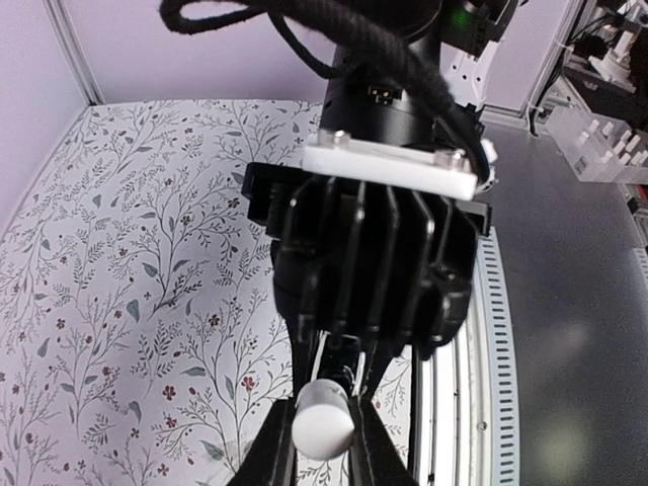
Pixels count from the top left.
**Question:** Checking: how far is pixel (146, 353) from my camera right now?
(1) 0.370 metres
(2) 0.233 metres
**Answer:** (1)

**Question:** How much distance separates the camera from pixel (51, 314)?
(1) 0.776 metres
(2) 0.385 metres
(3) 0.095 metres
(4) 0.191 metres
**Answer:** (2)

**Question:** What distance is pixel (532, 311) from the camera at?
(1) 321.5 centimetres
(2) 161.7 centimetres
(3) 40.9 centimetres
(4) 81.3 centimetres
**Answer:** (3)

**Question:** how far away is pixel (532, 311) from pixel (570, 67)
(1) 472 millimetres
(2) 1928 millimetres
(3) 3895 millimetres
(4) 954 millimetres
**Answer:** (4)

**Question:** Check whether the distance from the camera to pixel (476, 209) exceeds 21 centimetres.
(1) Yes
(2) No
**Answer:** (2)

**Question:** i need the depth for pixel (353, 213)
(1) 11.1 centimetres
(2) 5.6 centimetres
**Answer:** (2)

